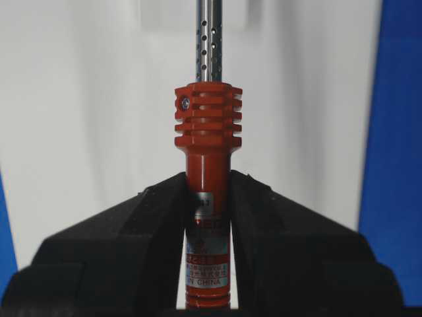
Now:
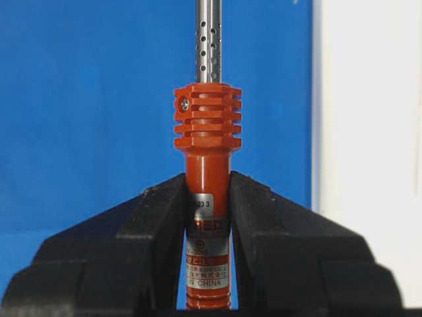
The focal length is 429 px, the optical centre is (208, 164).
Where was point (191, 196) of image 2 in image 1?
moved
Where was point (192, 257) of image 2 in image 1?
moved
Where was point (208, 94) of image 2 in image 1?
moved
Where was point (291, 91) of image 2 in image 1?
out of view
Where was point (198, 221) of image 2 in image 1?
moved
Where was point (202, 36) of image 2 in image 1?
moved
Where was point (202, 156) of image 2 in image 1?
moved
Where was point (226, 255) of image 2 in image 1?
moved
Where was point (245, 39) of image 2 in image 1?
out of view
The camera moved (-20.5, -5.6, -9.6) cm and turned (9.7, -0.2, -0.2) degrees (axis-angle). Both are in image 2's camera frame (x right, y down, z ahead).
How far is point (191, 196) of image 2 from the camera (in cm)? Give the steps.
Same point in image 1: it moved, so can't triangulate
Depth: about 14.9 cm
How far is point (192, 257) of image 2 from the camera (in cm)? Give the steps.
Same point in image 1: it moved, so can't triangulate
Depth: about 14.9 cm
